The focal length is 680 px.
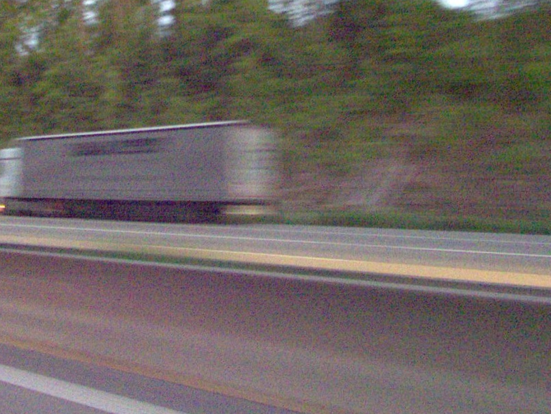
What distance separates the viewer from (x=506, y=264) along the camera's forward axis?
51.2ft

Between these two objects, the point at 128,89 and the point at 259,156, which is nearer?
the point at 259,156

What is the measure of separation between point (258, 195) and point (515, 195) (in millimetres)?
15602

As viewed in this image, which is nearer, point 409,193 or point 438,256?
point 438,256

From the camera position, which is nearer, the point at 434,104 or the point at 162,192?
the point at 162,192

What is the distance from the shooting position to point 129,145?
29909 millimetres

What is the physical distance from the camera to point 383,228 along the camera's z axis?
27.0 metres

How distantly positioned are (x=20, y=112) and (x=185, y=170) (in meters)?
47.9

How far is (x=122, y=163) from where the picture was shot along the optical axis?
30.0 meters

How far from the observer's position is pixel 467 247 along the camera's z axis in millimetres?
19360

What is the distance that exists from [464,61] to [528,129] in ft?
26.7

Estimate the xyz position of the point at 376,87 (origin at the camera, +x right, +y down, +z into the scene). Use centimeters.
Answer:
(728, -868, 5323)

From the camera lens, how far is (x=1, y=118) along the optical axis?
71814 millimetres

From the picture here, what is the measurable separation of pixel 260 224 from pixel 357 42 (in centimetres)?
3183

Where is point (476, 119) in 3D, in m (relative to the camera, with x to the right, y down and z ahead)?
(12.69, -5.59, 47.82)

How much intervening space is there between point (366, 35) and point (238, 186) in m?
35.1

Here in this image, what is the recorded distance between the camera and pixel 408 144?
46.5 metres

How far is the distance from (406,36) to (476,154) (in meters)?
14.9

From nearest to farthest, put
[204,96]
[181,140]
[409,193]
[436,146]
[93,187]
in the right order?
[181,140]
[93,187]
[409,193]
[436,146]
[204,96]

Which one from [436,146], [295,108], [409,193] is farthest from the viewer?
[295,108]

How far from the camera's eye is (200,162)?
2791cm

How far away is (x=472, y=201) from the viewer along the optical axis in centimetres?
3781

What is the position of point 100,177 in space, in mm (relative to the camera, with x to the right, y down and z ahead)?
(-8070, -1308, 30680)
